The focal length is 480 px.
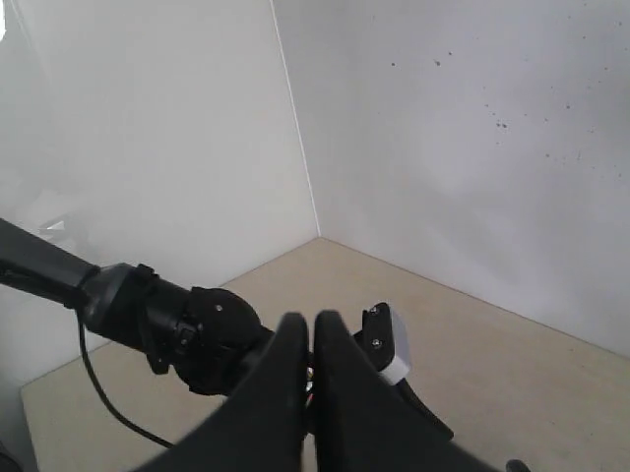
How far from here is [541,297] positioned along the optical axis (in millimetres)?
701

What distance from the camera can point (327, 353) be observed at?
93mm

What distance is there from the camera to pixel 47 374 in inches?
33.98

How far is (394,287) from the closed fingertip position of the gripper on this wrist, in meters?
0.805

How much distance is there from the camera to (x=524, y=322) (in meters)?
0.747

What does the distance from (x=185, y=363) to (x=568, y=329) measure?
53.8 centimetres

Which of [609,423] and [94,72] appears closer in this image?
[609,423]

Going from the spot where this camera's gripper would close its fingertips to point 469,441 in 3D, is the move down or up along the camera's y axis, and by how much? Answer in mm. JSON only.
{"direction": "down", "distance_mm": 233}

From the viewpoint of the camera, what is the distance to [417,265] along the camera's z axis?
35.26 inches

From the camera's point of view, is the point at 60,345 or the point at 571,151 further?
the point at 60,345

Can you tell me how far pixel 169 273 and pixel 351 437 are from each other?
3.032 feet

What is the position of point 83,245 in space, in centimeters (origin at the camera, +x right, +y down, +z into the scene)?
(-39.4, 5.1, 83.7)

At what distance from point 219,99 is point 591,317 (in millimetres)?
709

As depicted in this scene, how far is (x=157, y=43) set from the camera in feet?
2.735

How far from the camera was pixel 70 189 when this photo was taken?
80.2 cm

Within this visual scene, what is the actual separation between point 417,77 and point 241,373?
0.511 m

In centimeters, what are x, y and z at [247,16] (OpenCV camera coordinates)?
(-12.5, -37.9, 92.5)

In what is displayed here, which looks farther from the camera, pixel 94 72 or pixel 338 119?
pixel 338 119

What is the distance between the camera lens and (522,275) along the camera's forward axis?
71.4 centimetres

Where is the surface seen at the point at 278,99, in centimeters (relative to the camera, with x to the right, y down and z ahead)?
(-7.3, -24.0, 100.4)

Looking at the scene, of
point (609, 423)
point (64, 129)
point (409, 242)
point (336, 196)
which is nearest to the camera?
point (609, 423)

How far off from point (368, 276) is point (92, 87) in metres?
0.594

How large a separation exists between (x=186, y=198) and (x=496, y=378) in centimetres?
61.4

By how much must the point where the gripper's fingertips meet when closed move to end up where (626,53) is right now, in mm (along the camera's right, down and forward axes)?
(322, -199, 382)

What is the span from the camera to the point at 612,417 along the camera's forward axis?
569mm

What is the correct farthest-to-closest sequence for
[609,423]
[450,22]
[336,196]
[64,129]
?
[336,196]
[64,129]
[450,22]
[609,423]

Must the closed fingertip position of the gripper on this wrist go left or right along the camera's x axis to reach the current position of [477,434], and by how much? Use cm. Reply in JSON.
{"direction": "right", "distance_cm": 19.6}
